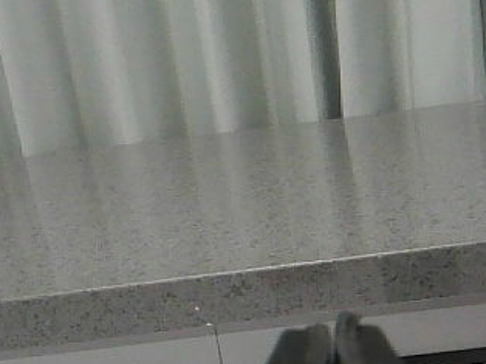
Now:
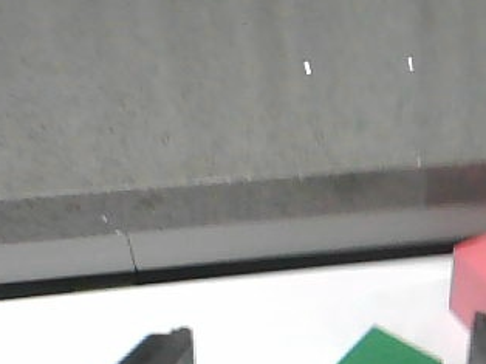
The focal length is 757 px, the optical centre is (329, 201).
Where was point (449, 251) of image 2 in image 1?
out of view
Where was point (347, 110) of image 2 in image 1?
[422, 214]
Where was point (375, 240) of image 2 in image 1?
[459, 332]
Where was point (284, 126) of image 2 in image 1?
[363, 228]
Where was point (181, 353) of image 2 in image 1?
on the gripper
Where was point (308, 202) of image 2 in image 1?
[389, 285]
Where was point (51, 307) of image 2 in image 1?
out of view
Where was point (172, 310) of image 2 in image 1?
out of view
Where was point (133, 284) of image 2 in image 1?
out of view
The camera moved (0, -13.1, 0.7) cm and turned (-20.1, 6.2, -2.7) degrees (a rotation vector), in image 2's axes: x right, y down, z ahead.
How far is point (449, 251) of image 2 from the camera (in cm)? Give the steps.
In image 1: out of view, so can't triangulate
Estimated depth ~ 57.7 cm
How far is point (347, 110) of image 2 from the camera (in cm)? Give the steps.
In image 1: (422, 214)
Lens distortion: small
Corrected for the turn = (422, 214) rotated by (20.1, -6.2, 2.7) degrees = (348, -58)
Disparity in y = -58 - 110 = -168 px
Pixels from centre = -58 - 201 = -259 px
Depth = (focal length * move down - pixels from centre * move ahead) / disparity = (757 * (-13.1) - (-259) * 0.7) / (-168) = (-9916.7 - (-181.3)) / (-168) = -9735.4 / (-168) = 57.9 cm
